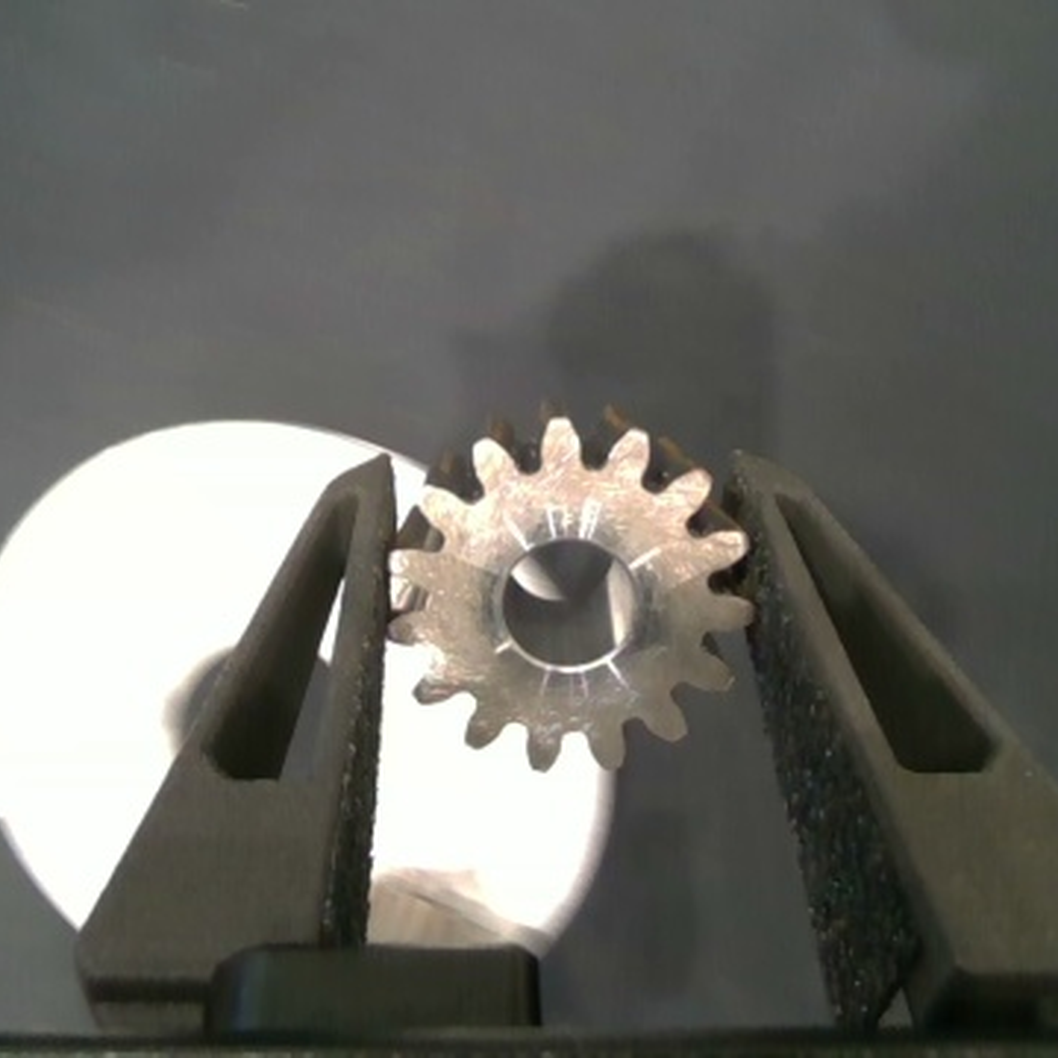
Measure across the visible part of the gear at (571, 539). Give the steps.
Actual span ≈ 3.6 cm
Edge pixels: (571, 424), (571, 730)
Span in the image = 730 - 424 = 306 px
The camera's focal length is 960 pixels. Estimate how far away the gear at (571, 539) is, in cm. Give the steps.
Distance from the camera = focal length · actual span / span in the image = 960 · 3.6 / 306 = 11.3 cm
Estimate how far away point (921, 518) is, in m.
0.182
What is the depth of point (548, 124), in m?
0.180
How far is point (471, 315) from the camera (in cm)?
18.9
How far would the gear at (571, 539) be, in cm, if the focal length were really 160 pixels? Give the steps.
Distance from the camera = focal length · actual span / span in the image = 160 · 3.6 / 306 = 1.9 cm
